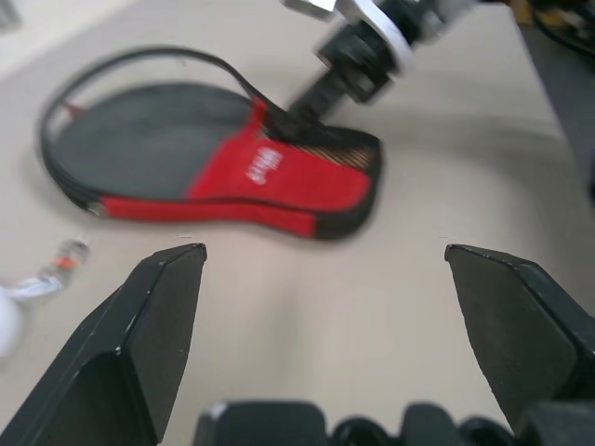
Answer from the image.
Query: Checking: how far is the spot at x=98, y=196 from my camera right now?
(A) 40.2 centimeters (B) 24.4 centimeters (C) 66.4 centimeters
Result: (B) 24.4 centimeters
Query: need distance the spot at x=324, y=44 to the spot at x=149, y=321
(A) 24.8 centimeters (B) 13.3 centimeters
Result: (A) 24.8 centimeters
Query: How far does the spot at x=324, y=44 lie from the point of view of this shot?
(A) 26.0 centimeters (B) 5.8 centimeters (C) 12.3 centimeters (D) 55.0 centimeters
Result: (A) 26.0 centimeters
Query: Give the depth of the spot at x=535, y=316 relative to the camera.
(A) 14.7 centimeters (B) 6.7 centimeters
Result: (B) 6.7 centimeters
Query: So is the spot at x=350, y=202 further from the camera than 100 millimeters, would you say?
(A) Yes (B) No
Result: (A) Yes
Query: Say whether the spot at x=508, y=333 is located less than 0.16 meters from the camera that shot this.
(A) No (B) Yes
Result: (B) Yes
